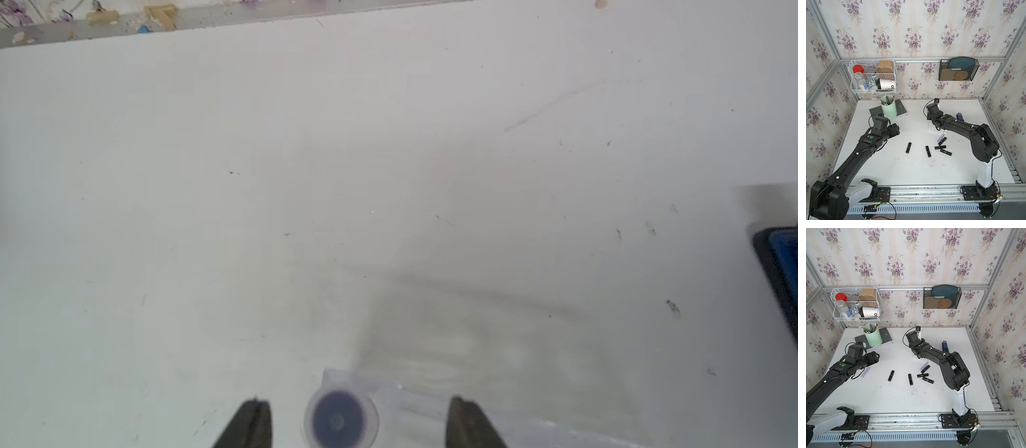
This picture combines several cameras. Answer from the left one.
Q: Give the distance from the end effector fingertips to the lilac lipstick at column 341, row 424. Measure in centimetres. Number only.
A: 1.4
